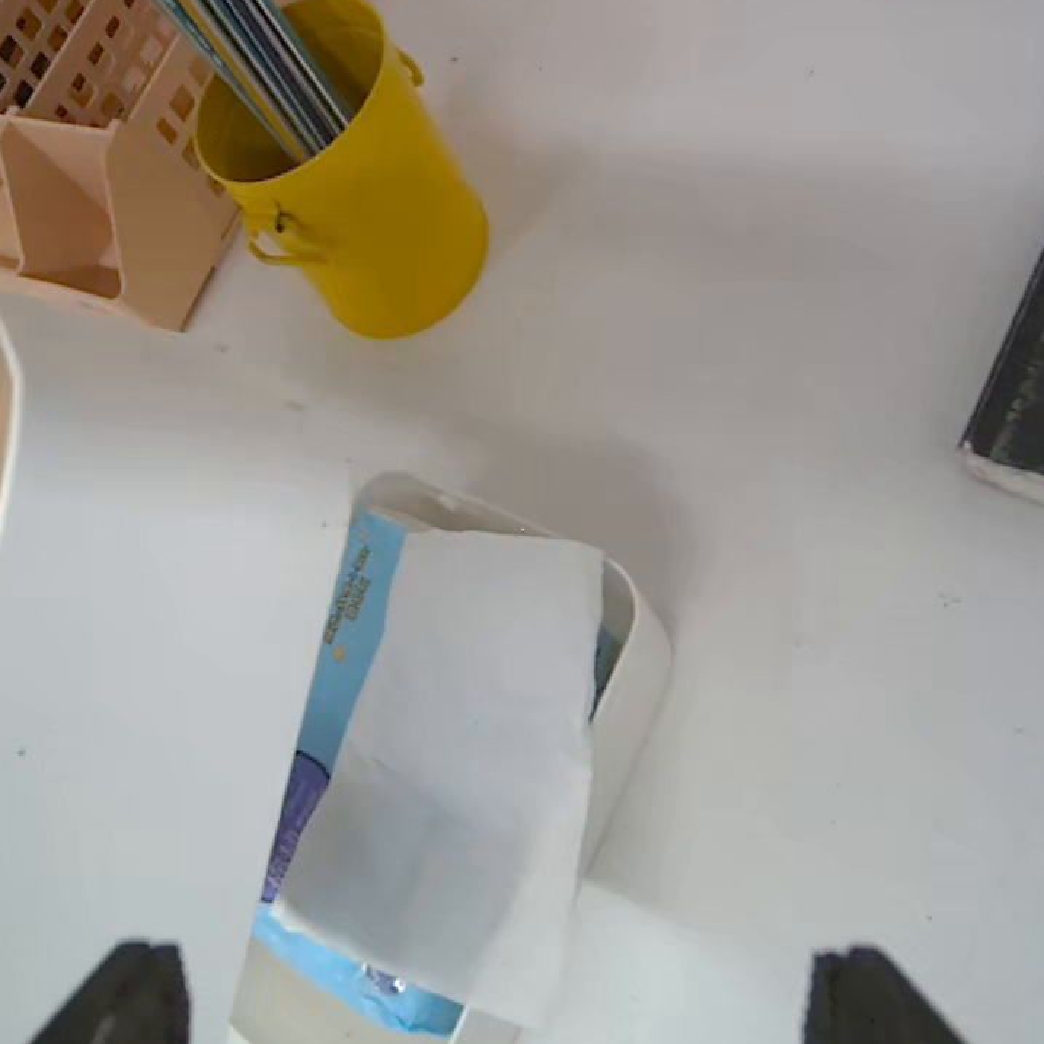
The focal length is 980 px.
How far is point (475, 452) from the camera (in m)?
0.440
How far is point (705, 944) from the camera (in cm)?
32.7
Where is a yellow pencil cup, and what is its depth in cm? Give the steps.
Position in the image: (373, 217)
Edges: (247, 228), (435, 124)
Size in the image = sqrt((435 - 247)^2 + (228 - 124)^2) = 215 px
True size: about 9.1 cm
Distance = focal length * true size / size in the image = 980 * 9.1 / 215 = 41.5 cm
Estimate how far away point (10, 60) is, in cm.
59.0
